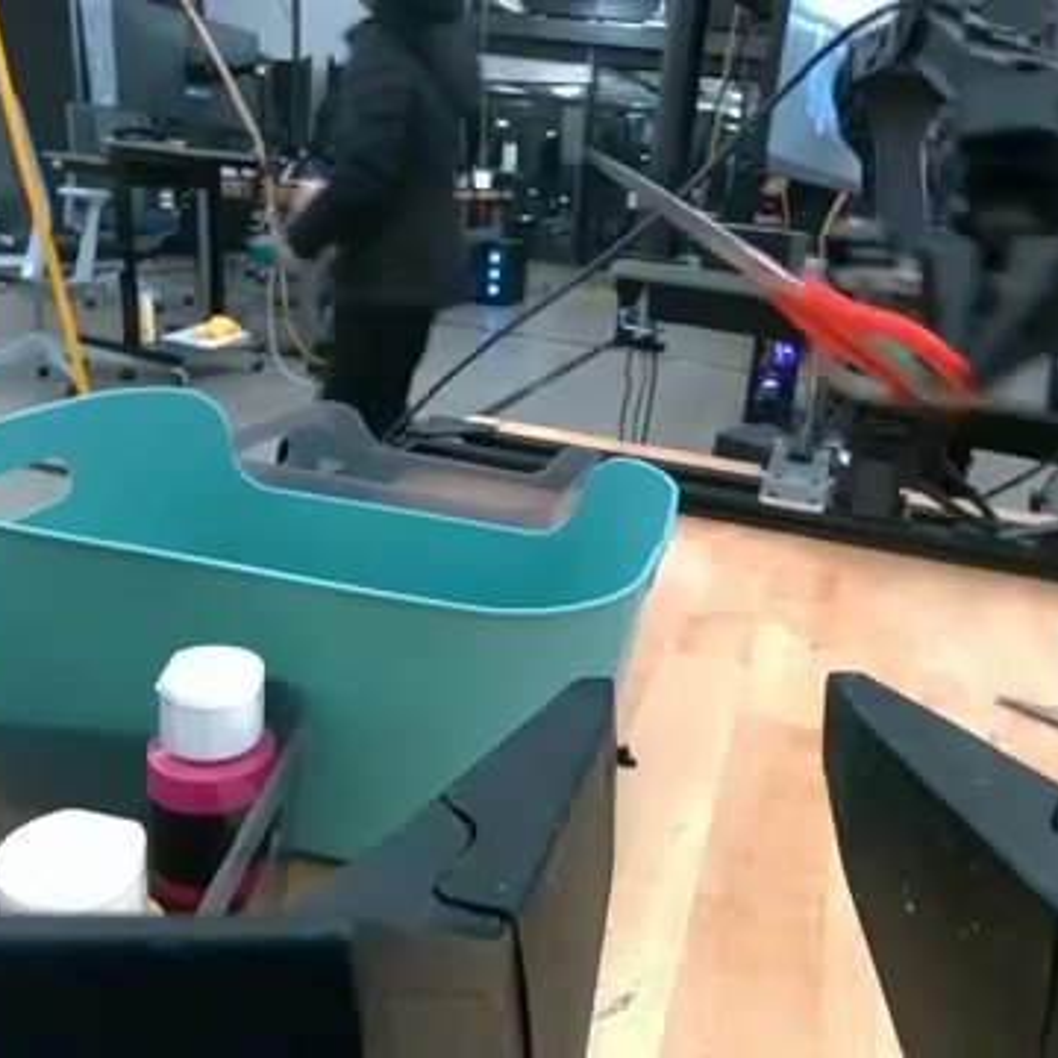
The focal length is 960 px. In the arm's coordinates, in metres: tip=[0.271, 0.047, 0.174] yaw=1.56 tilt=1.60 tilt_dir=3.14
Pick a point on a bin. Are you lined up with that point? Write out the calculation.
Bin: pixel (424, 615)
Going straight down, the gripper lands: below the image
Offset right in the image: about -0.063 m
Offset up in the image: about 0.155 m
Image right, in the arm's axes = (cos(yaw), sin(yaw)) = (cos(1.56), sin(1.56)) = (0.011, 1.000)
Image up, in the arm's axes = (-sin(yaw), cos(yaw)) = (-1.000, 0.011)
Move = offset right * image right + offset up * image up = -0.063 * (0.011, 1.000) + 0.155 * (-1.000, 0.011) = (-0.156, -0.061) m
Goal = tip + move = (0.271, 0.047) + (-0.156, -0.061) = (0.115, -0.014) m
Length of the move = sqrt((-0.156)^2 + (-0.061)^2) = 0.168 m
Lined up (within 0.02 m)? 0.168 >= 0.02, so no
